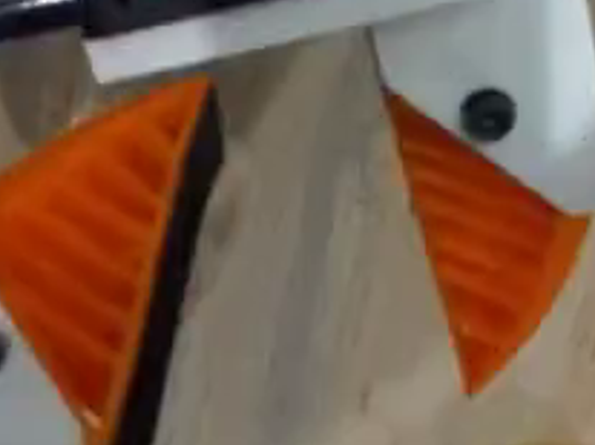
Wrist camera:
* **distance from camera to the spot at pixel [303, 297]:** 412 millimeters
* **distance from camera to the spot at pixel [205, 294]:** 413 millimeters
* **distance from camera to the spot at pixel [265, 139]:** 387 millimeters
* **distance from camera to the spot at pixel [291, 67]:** 375 millimeters
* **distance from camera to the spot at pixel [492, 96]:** 191 millimeters
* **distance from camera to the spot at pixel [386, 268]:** 405 millimeters
